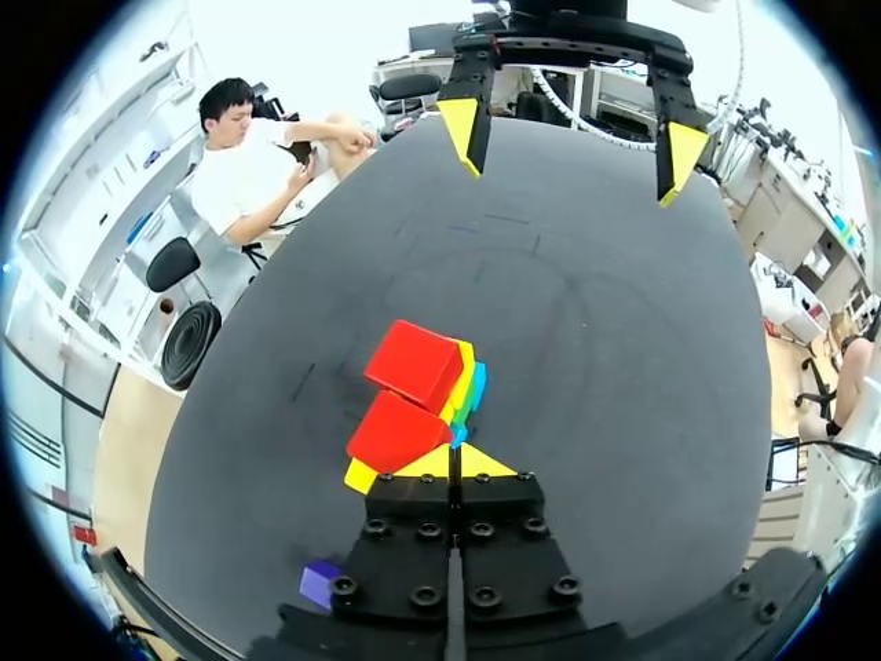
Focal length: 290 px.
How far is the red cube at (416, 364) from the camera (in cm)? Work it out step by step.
Physical size ≈ 2.9 cm
Edges: (401, 394), (433, 334)
Size in the image = √((433 − 401)² + (394 − 334)²) = 68 px
Depth = focal length × physical size / size in the image = 290 × 2.9 / 68 = 12.4 cm
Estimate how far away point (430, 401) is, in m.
0.115
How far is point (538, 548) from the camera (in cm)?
5.1
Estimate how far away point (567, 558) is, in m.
0.158
